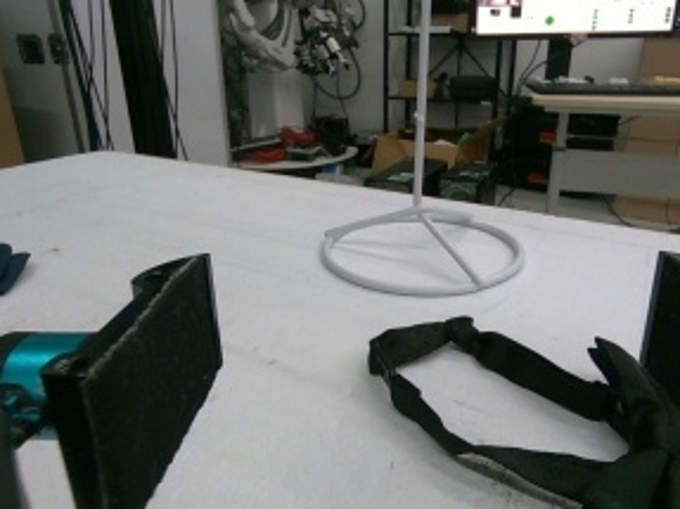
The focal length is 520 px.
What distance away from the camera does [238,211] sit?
451mm

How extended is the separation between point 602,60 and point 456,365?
8.826 ft

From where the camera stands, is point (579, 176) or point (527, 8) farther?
point (579, 176)

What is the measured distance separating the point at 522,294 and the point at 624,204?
2.506 metres

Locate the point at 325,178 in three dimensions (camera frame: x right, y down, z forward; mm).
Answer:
(-77, -437, 2990)

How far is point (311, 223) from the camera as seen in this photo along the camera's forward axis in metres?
0.417

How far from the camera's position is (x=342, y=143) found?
3.406 meters

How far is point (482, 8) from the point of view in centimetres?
160.3

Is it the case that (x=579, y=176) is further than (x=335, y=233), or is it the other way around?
(x=579, y=176)

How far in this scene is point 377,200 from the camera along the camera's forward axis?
47.4cm

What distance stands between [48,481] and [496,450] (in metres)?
0.152

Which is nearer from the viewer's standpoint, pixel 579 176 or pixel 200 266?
pixel 200 266

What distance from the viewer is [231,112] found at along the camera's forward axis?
307.2 cm

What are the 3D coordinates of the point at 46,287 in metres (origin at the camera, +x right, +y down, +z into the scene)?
(-0.175, 0.020, 0.318)

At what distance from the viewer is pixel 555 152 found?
171.3 cm

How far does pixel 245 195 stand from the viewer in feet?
1.636

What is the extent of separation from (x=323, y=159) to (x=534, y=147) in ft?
3.937

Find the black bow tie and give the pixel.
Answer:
[539, 434]
